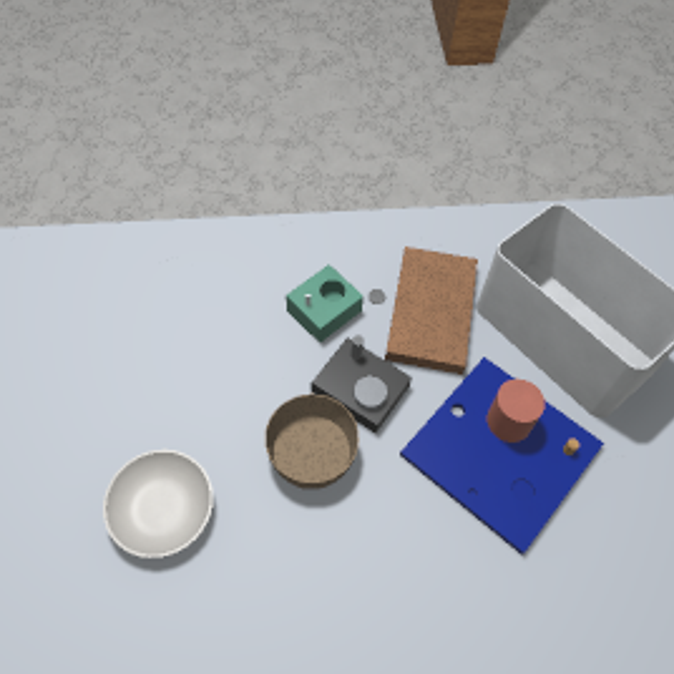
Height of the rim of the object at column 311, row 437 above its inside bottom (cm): 4 cm
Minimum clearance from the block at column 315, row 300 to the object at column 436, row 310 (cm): 4 cm
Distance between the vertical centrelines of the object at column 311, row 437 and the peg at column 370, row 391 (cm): 8 cm
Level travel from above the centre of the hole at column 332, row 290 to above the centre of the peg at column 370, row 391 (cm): 13 cm
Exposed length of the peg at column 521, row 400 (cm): 5 cm
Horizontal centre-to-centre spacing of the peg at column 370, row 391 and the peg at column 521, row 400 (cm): 15 cm
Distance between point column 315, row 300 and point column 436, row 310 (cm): 14 cm
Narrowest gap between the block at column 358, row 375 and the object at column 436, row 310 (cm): 1 cm
